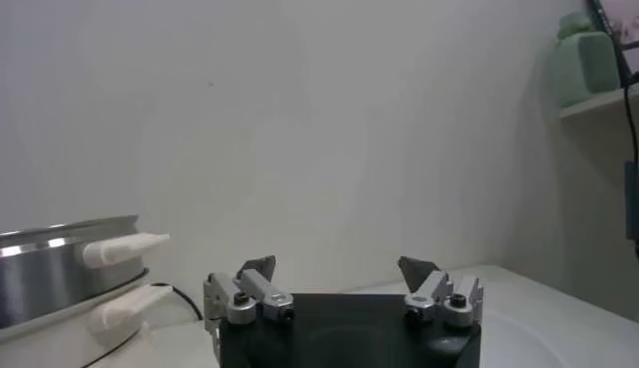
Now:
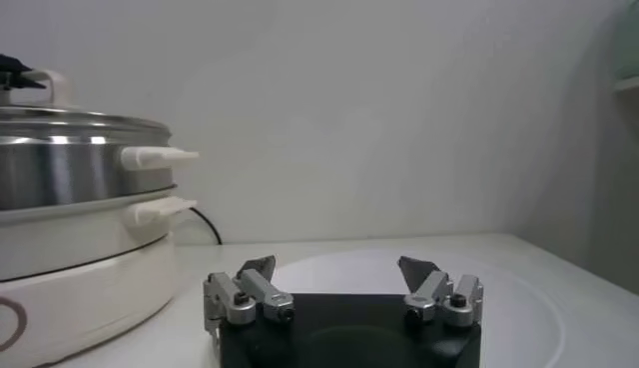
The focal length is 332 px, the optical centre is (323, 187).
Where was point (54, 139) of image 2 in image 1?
[4, 251]
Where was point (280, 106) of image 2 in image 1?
[249, 168]
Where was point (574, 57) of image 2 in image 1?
[519, 92]
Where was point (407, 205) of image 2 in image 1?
[390, 251]
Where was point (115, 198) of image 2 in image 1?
[78, 303]
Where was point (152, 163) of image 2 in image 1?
[119, 256]
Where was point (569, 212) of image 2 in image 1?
[544, 236]
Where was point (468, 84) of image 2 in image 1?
[429, 127]
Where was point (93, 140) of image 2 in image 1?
[50, 243]
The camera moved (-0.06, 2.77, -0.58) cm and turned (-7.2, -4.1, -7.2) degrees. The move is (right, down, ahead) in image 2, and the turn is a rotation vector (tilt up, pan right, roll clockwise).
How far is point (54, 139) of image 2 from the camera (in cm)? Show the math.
In image 1: (4, 251)
Lens distortion: small
With the camera's turn undone = (4, 251) rotated by (7.2, 4.1, 7.2) degrees = (47, 170)
Parallax in y = 170 − 139 = 31 px
Pixels from centre = 170 − 187 = -17 px
Depth = (focal length × move down − pixels from centre × move ahead) / parallax = (332 × 2.77 − (-17) × (-0.58)) / 31 = (919.64 − 9.86) / 31 = 909.78 / 31 = 29.3 cm
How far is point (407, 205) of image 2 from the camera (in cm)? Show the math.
In image 1: (390, 251)
Lens distortion: small
With the camera's turn undone = (390, 251) rotated by (7.2, 4.1, 7.2) degrees = (408, 219)
Parallax in y = 219 − 205 = 14 px
Pixels from centre = 219 − 187 = 32 px
Depth = (focal length × move down − pixels from centre × move ahead) / parallax = (332 × 2.77 − 32 × (-0.58)) / 14 = (919.64 − (-18.56)) / 14 = 938.2 / 14 = 67.0 cm
